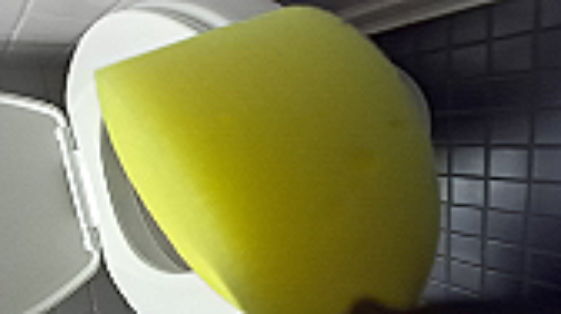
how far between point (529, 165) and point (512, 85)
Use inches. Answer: Somewhere around 4.7 inches.
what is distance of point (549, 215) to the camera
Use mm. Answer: Roughly 418 millimeters.
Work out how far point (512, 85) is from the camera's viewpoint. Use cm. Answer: About 41.7 centimeters from the camera.
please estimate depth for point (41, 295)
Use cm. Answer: 44.7 centimeters.
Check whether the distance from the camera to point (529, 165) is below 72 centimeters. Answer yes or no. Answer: Yes
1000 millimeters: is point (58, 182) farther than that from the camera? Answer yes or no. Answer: No
